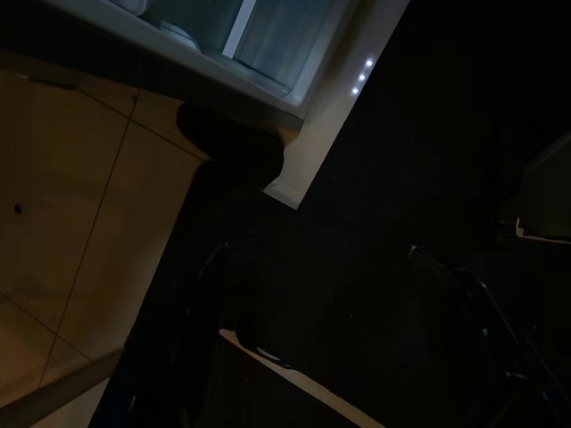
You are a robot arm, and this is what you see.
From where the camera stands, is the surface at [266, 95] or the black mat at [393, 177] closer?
surface at [266, 95]
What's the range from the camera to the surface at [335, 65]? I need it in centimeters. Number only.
59.8
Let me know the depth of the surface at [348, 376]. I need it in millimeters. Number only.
688
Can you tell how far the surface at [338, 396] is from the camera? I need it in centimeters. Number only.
69.8
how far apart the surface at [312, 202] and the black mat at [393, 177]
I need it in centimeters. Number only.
14.3
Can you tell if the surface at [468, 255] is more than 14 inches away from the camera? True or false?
True.
